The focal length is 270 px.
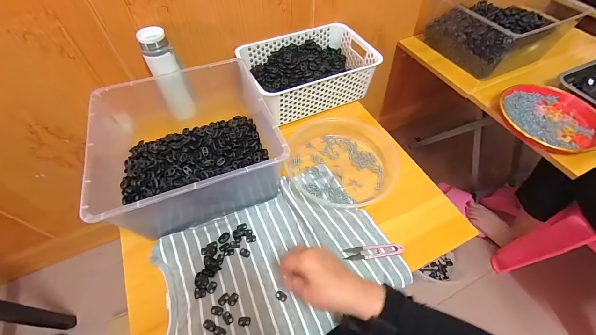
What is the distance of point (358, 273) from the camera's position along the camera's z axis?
0.45m

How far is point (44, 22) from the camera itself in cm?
47.2

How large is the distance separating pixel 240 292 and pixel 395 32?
87.6 centimetres

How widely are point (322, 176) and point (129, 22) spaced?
0.49m

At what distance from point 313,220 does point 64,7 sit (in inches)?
22.73

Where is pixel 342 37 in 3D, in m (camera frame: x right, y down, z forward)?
(0.122, -0.354, 0.741)

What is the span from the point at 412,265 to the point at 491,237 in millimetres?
673

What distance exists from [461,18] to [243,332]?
1004mm

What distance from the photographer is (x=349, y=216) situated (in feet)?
1.67

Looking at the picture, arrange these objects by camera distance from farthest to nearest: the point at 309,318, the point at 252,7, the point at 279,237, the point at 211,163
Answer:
the point at 252,7, the point at 211,163, the point at 279,237, the point at 309,318

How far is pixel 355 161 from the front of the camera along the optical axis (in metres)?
0.59

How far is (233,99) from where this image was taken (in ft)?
2.08

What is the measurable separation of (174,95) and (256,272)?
0.43 meters

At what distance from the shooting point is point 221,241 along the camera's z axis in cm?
48.4

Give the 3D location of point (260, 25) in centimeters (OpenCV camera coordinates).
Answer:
(-9.1, -34.5, 66.1)

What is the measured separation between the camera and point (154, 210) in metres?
0.47

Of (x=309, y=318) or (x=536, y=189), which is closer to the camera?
(x=309, y=318)

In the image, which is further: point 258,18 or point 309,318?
point 258,18

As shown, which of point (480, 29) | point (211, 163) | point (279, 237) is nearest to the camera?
point (279, 237)

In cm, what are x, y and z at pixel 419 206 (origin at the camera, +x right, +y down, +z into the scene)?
(24.3, 7.8, 54.2)

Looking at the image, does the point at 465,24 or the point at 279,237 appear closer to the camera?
the point at 279,237

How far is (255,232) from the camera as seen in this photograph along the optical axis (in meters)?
0.50

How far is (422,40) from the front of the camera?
2.847ft
